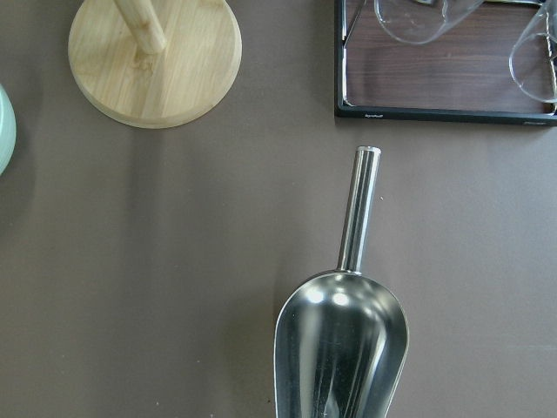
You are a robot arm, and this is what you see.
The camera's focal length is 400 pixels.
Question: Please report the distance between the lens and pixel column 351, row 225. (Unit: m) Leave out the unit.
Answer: 0.295

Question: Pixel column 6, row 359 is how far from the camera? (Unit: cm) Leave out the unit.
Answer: 31.4

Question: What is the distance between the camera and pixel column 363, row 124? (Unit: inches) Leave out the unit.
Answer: 14.2

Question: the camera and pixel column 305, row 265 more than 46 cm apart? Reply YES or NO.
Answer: NO.

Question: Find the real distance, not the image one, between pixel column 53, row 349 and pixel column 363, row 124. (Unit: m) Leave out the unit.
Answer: 0.317

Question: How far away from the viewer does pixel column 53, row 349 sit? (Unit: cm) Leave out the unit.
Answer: 31.7

